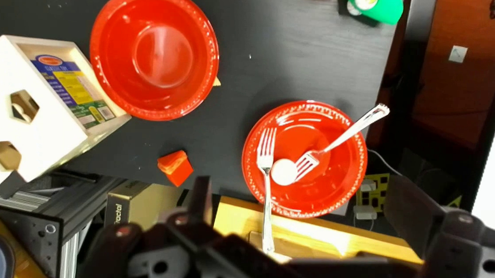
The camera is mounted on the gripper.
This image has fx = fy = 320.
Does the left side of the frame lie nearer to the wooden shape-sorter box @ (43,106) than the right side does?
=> yes
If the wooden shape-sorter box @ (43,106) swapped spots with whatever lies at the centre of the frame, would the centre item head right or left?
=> left
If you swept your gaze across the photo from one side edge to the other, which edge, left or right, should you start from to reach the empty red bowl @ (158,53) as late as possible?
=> right
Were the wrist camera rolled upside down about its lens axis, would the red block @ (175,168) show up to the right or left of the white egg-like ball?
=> right
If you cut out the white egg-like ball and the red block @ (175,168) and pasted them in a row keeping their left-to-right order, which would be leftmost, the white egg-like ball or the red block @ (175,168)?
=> the red block
